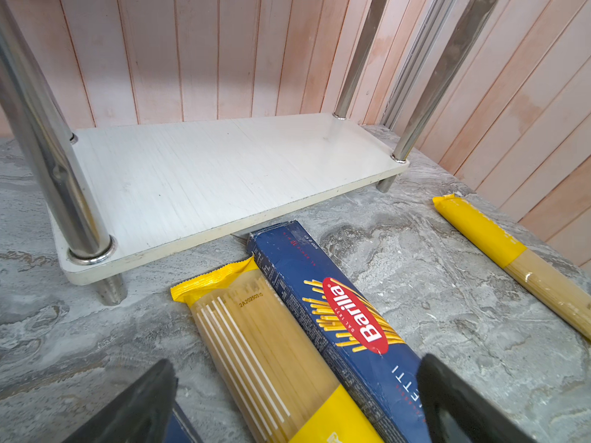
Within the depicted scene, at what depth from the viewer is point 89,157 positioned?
0.264 meters

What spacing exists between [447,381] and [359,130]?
1.626 feet

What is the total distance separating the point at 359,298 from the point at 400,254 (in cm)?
16.0

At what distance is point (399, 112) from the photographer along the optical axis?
2.606ft

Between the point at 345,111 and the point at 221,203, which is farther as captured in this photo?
the point at 345,111

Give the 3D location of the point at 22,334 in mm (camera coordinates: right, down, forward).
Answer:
(-222, 86, 199)

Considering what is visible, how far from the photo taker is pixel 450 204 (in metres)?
0.475

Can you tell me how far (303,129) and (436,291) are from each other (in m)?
0.321

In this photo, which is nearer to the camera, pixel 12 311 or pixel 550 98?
pixel 12 311

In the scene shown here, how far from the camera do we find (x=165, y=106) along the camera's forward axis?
46.8 centimetres

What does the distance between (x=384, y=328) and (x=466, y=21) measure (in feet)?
1.255

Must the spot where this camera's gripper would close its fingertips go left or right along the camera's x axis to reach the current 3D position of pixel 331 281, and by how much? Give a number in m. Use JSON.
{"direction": "right", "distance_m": 0.039}

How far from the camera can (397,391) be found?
0.663 ft

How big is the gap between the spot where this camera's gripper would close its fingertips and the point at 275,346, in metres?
0.134

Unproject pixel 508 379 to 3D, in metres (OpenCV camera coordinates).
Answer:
(0.243, 0.169, 0.277)

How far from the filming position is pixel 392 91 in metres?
0.777

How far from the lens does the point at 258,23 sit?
0.470 metres

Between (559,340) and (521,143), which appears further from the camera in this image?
(521,143)

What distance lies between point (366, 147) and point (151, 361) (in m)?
0.427

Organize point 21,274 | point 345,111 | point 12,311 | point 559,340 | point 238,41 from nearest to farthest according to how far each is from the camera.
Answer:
point 12,311
point 21,274
point 559,340
point 238,41
point 345,111

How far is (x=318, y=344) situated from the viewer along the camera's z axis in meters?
0.232

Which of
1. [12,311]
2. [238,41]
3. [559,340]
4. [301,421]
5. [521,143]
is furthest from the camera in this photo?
[521,143]

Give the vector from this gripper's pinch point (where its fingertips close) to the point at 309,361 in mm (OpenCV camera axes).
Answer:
(13, 62, 122)

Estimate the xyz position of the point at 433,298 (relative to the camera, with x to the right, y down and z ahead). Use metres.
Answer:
(0.187, 0.098, 0.333)

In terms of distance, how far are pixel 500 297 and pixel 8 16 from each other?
0.533 m

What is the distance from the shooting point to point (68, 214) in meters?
0.161

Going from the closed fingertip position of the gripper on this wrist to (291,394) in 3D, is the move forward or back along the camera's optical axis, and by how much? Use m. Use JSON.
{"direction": "forward", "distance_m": 0.096}
